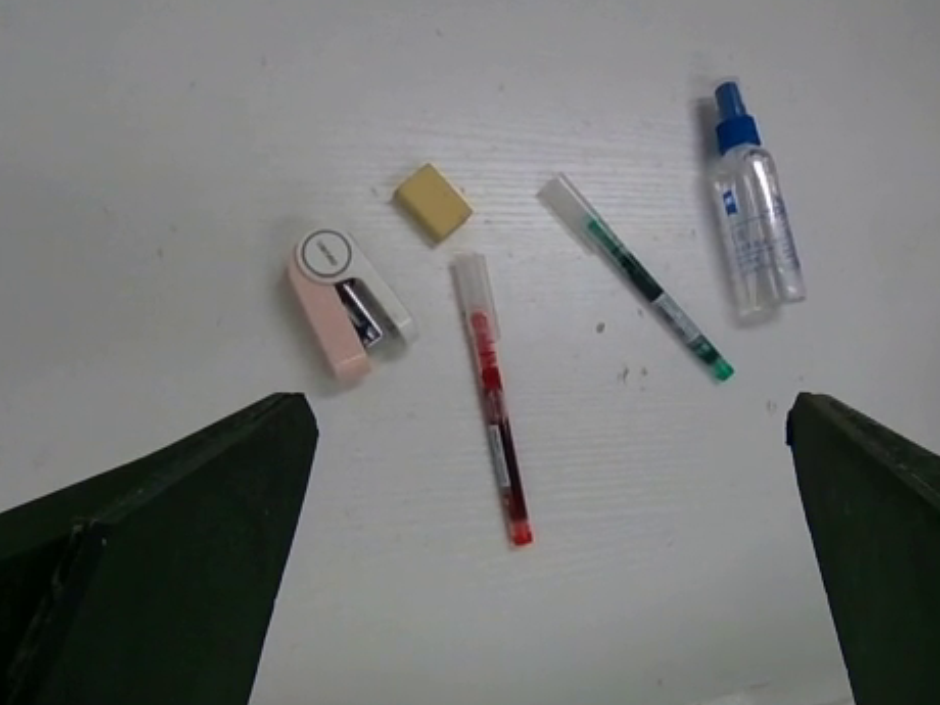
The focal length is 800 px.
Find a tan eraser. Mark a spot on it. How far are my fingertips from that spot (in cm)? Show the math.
Where the fingertips would meet: pixel (550, 409), depth ≈ 14.9 cm
Tan eraser: pixel (432, 201), depth ≈ 38.0 cm
Forward = object depth - fingertip depth = 38.0 - 14.9 = 23.1 cm
Right of the fingertips ≈ -6.5 cm
Down from the fingertips ≈ -7.4 cm
Distance = sqrt(forward^2 + right^2 + down^2) = sqrt(23.1^2 + (-6.5)^2 + (-7.4)^2) = 25.1 cm
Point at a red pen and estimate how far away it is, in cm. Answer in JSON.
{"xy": [493, 426], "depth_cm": 38.0}
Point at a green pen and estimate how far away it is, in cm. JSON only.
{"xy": [640, 278], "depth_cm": 41.8}
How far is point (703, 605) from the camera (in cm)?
40.6
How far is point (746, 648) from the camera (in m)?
0.410
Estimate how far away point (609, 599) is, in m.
0.389
